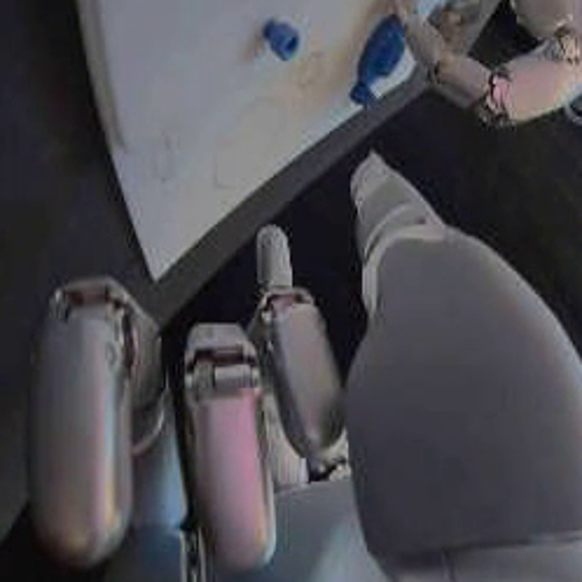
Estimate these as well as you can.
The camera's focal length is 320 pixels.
estimated depth of the point at (293, 143): 0.26 m.
farther item, the point at (197, 113) vs the point at (393, 22): The point at (393, 22).
sensor-to-point at (141, 265) distance: 0.21 m.
